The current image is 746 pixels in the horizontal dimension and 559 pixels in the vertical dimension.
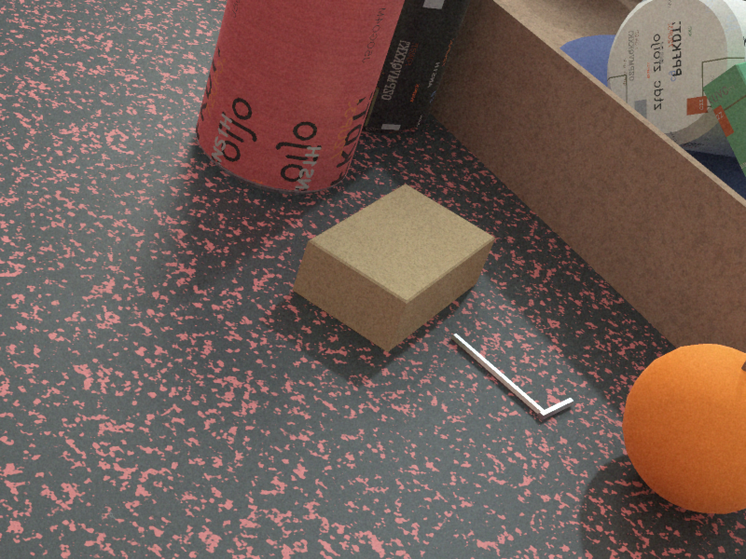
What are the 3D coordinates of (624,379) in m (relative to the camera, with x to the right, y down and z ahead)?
(0.106, 0.042, 0.544)

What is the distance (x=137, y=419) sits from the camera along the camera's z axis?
0.440 meters

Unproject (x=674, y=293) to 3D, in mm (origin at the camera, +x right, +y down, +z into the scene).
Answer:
(134, 6, 573)

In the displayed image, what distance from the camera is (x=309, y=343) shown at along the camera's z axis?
1.644ft

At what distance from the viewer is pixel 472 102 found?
2.181 ft

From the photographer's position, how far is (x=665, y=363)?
0.474 meters

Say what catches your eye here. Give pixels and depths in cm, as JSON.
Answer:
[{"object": "box", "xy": [393, 265], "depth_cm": 51.3}]

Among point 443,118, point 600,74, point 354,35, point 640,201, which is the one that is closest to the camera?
point 354,35

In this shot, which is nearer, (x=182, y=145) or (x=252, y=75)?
(x=252, y=75)

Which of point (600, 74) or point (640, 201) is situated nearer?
point (640, 201)

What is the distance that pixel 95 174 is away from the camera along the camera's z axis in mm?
552

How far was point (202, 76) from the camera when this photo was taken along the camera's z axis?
0.651 metres

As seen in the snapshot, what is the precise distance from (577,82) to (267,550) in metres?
0.294

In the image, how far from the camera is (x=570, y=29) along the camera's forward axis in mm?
845

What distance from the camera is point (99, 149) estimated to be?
568mm

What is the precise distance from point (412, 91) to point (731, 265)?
18.5cm

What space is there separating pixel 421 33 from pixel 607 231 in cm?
13.1

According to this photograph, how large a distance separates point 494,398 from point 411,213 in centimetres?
9.2
